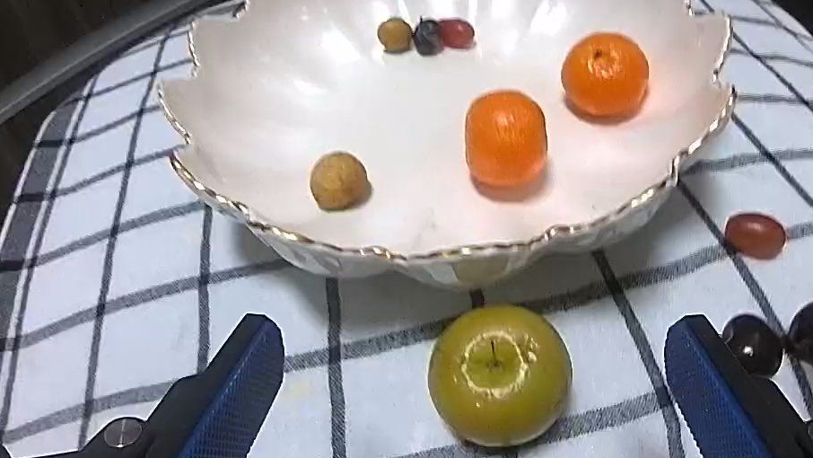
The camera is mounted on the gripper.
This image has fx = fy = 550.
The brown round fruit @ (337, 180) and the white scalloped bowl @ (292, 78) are 4.2 inches apart.
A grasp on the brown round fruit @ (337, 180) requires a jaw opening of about 1.1 inches.
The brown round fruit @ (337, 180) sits 9.6 inches from the camera.
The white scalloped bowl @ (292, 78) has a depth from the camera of 12.5 inches.
